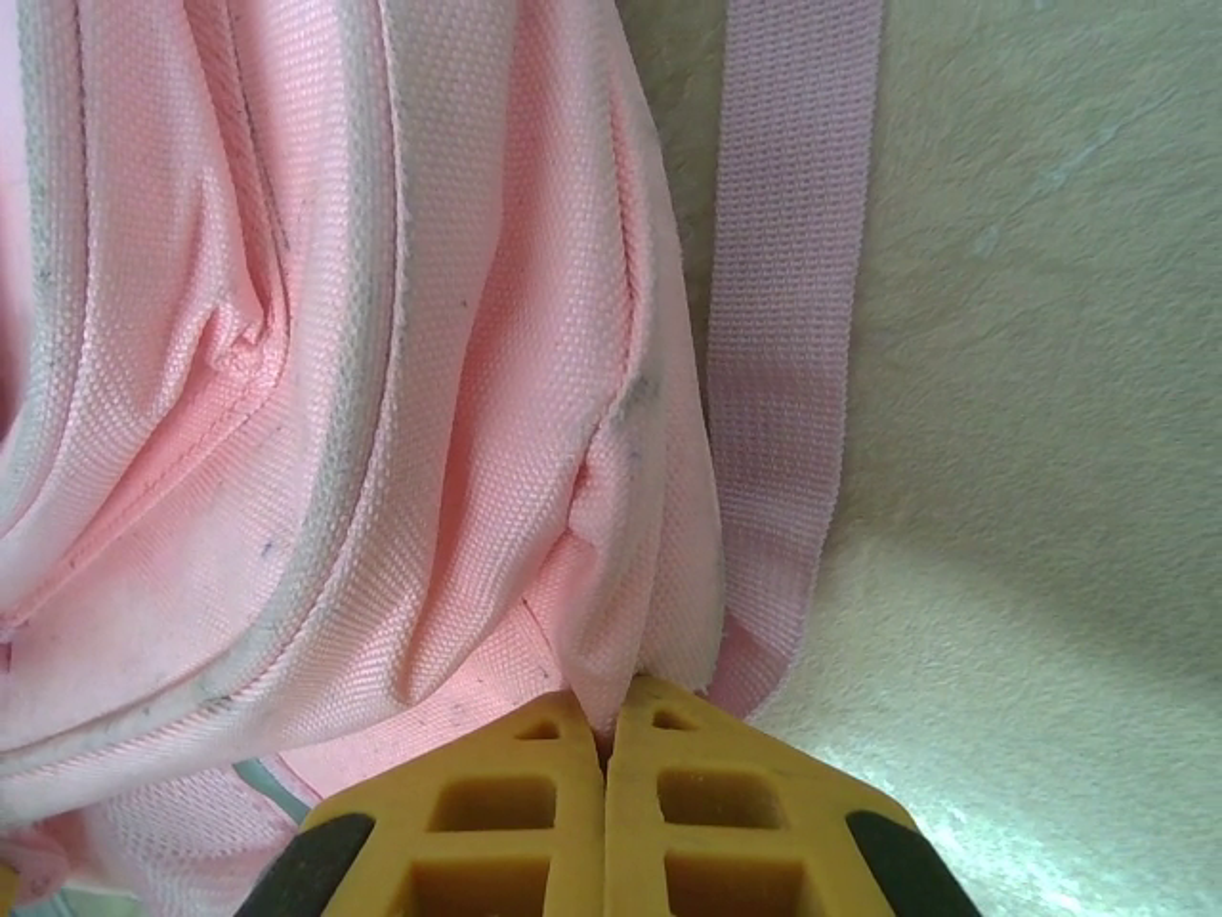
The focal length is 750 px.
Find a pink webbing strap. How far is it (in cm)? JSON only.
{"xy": [799, 56], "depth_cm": 11.3}
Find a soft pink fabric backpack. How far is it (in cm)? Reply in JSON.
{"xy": [358, 469], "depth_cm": 7.9}
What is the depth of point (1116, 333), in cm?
9.3
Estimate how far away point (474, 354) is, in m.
0.088
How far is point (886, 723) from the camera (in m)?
0.117
